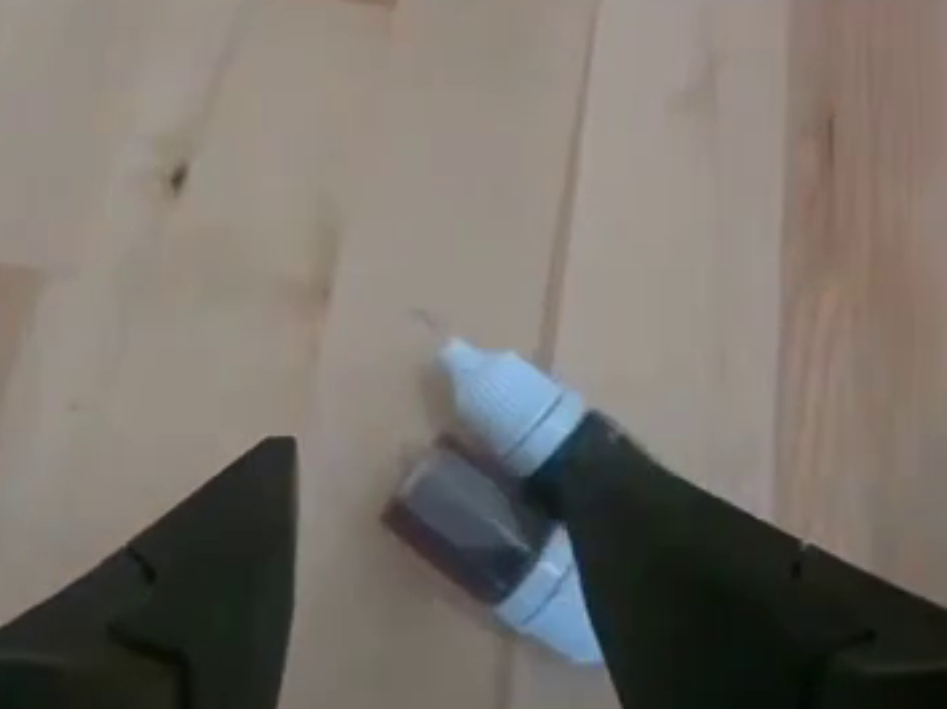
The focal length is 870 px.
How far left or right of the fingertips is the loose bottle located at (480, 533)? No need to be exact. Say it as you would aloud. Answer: right by one centimetre
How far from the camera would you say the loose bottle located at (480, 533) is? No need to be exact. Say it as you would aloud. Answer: fourteen centimetres
